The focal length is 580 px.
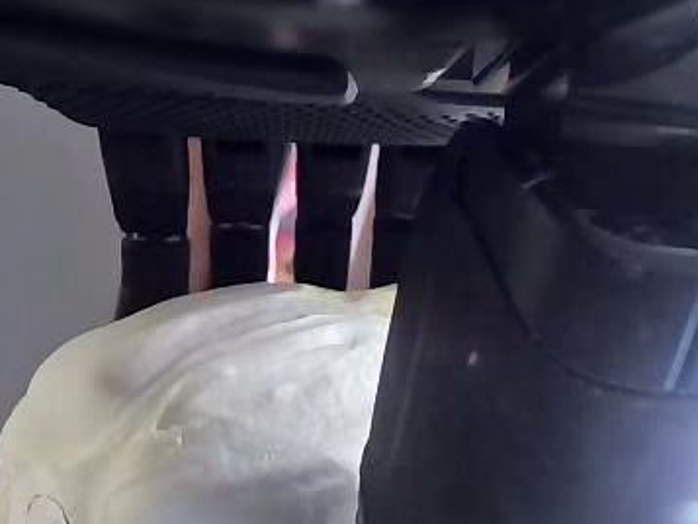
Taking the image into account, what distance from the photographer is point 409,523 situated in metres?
0.07

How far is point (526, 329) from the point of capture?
5.4 cm

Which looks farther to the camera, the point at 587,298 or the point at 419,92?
the point at 419,92

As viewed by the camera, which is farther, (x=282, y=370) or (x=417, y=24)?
(x=282, y=370)

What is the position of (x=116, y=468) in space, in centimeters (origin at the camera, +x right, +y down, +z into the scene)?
(-3.5, 3.1, 8.4)

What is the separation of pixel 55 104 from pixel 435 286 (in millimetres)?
53

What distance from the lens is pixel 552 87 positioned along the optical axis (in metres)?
0.06

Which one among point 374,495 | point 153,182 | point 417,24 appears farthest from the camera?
point 153,182

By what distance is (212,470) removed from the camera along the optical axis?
0.270 feet

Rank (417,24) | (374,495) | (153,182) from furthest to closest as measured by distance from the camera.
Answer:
(153,182)
(374,495)
(417,24)

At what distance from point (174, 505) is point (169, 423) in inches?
0.48

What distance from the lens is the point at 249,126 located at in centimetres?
8.4

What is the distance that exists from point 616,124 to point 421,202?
2.1cm

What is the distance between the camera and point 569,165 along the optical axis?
55mm

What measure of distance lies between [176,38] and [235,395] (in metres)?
0.06

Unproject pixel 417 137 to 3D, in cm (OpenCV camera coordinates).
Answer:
(1.1, -2.0, 9.6)

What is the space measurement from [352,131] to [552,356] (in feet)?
0.16

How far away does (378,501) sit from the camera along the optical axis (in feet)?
0.23

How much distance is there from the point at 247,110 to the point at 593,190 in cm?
4.4

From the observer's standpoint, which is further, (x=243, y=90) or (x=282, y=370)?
(x=282, y=370)

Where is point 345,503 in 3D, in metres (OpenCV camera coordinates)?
(-0.001, 0.037, 0.086)

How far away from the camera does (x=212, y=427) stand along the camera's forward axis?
0.281 ft

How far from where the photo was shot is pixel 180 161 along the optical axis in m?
0.12
